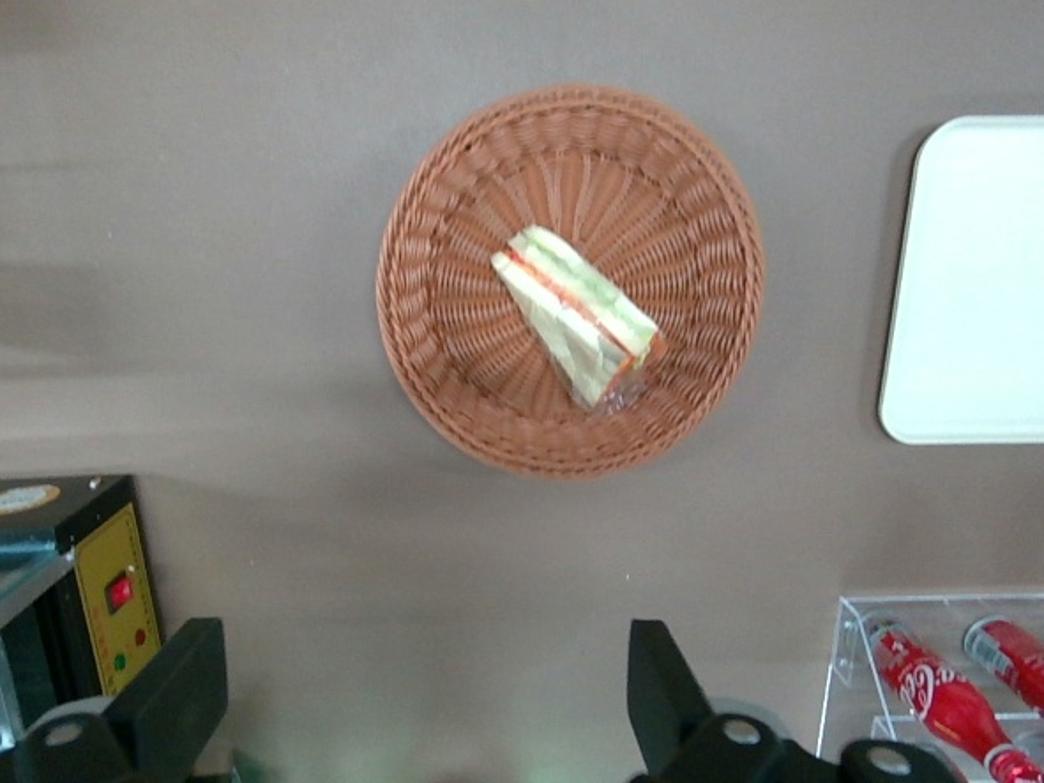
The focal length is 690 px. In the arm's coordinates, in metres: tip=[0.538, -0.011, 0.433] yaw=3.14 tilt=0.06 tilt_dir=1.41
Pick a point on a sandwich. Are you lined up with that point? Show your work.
Sandwich: at (582, 313)
Where the gripper would land: (470, 359)
Error right in the picture ≈ 0.079 m
Error up in the picture ≈ 0.045 m
Picture right, in the arm's axes = (cos(yaw), sin(yaw)) = (cos(3.14), sin(3.14)) = (-1.000, 0.002)
Picture up, in the arm's axes = (-sin(yaw), cos(yaw)) = (-0.002, -1.000)
Move = error right · picture right + error up · picture up = 0.079 · (-1.000, 0.002) + 0.045 · (-0.002, -1.000) = (-0.079, -0.045) m
Goal = tip + move = (0.538, -0.011) + (-0.079, -0.045) = (0.459, -0.056) m
Length of the move = √((-0.079)² + (-0.045)²) = 0.091 m
Lined up (within 0.02 m)? 0.091 ≥ 0.02, so no
